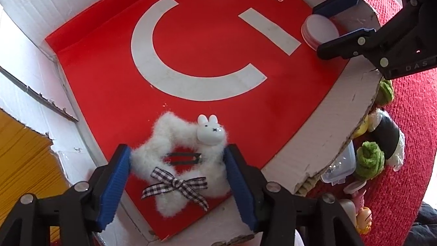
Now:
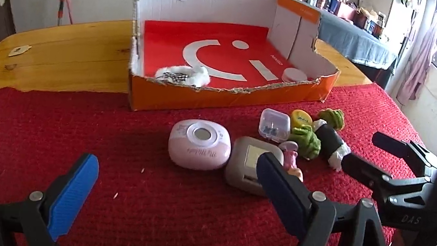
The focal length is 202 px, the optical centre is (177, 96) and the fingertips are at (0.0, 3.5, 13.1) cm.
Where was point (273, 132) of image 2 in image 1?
[336, 167]
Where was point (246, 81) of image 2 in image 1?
[266, 78]
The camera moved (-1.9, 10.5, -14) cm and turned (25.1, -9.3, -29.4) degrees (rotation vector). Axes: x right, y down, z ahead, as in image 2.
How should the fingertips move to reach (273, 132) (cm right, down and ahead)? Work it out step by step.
Match in image 1: (336, 167)
Lens distortion: too large to triangulate
Estimated depth ≈ 18.4 cm
Right of the camera ≈ 9.7 cm
Down from the camera ≈ 3.6 cm
From the fingertips = (right, down, depth) - fingertips = (9.7, 3.6, 18.4) - (0.0, 3.5, 13.1) = (9.7, 0.1, 5.3) cm
If I closed now, would that point be between the fingertips? no
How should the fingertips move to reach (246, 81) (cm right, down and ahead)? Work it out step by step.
Match in image 1: (266, 78)
Lens distortion: small
Without the rotation = (266, 78) rotated by (-25.1, 9.3, 29.4) degrees = (293, 237)
Shift in y = 237 - 81 = 156 px
Pixels from centre = 237 - 96 = 141 px
Depth = (focal length * move down - pixels from centre * move ahead) / shift = (202 * 10.5 - 141 * (-14)) / 156 = (2121 - (-1974)) / 156 = 4095 / 156 = 26.2 cm
Right of the camera ≈ 9.4 cm
Down from the camera ≈ -2.1 cm
From the fingertips = (right, down, depth) - fingertips = (9.4, -2.1, 26.2) - (0.0, 3.5, 13.1) = (9.4, -5.6, 13.1) cm
If I closed now, would that point be between the fingertips? no
